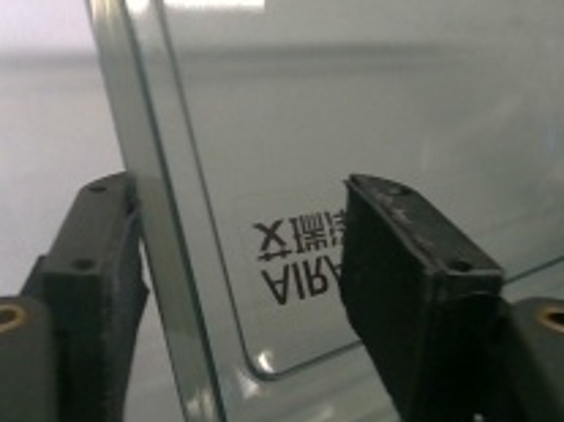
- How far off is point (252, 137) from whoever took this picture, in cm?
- 17.7 centimeters
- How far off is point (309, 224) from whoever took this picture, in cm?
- 17.1 centimeters
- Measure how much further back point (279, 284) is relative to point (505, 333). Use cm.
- 7.5 centimeters
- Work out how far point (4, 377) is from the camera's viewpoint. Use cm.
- 5.7 centimeters
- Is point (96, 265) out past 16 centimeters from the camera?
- no
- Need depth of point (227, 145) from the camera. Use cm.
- 17.0 centimeters
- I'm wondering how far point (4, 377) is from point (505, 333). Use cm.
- 5.9 centimeters
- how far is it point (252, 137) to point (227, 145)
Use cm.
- 1.0 centimeters
